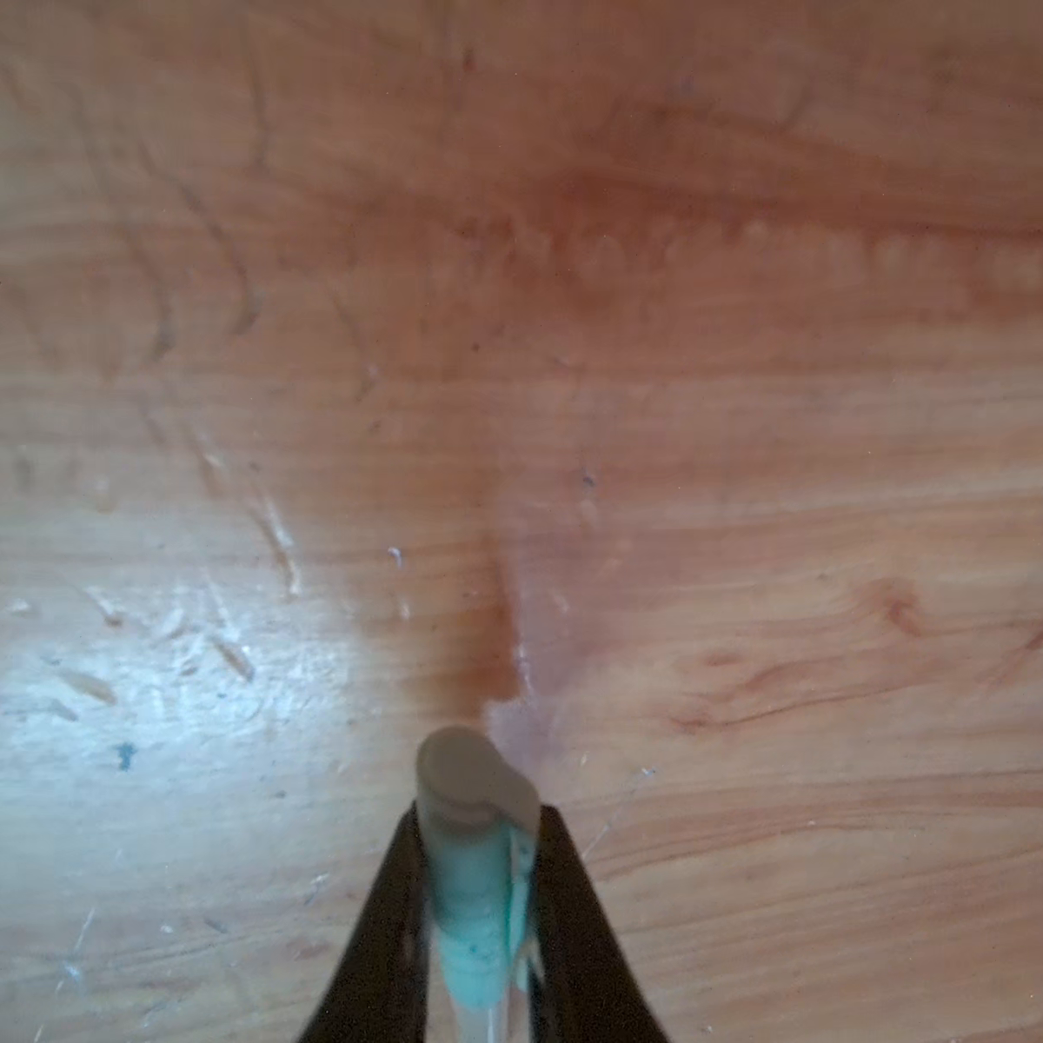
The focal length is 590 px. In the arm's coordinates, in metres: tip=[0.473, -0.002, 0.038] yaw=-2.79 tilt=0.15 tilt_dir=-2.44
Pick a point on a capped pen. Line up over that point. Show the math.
Capped pen: pixel (468, 867)
Spot straight below the gripper: (475, 838)
Gap right in the image ≈ -0.002 m
Gap up in the image ≈ 0.008 m (as if seen from straight overhead; perspective puts the point's pixel below the landing spot)
Image right, in the arm's axes = (cos(yaw), sin(yaw)) = (cos(-2.79), sin(-2.79)) = (-0.939, -0.344)
Image up, in the arm's axes = (-sin(yaw), cos(yaw)) = (0.344, -0.939)
Move = gap right · image right + gap up · image up = -0.002 · (-0.939, -0.344) + 0.008 · (0.344, -0.939) = (0.005, -0.007) m
Goal = tip + move = (0.473, -0.002) + (0.005, -0.007) = (0.478, -0.009) m
Distance to move = √(0.005² + (-0.007)²) = 0.009 m
Lined up to begin with (within 0.02 m)? 0.009 < 0.02, so yes
